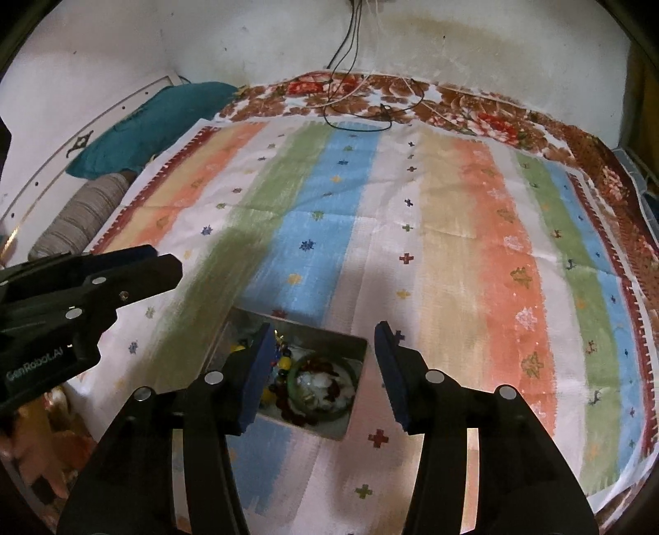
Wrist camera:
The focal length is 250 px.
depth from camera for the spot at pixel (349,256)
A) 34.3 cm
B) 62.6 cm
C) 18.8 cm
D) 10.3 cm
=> A
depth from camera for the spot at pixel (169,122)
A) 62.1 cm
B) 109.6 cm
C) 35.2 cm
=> A
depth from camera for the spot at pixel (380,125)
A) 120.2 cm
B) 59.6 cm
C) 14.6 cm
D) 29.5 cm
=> B
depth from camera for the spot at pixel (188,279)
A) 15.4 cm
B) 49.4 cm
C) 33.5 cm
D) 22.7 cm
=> C
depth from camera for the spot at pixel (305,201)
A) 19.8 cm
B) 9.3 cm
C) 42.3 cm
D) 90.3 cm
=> C
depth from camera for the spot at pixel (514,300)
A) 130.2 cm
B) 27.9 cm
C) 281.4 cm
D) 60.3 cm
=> B
